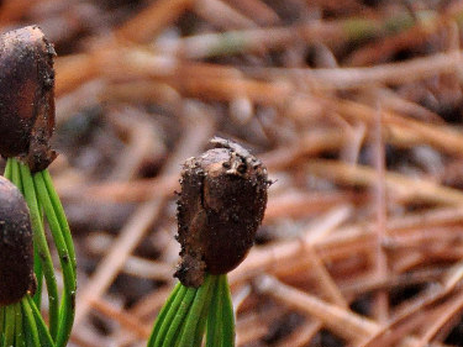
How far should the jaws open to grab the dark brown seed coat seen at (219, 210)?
0.007 meters
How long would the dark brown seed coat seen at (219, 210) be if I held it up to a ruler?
0.013 meters
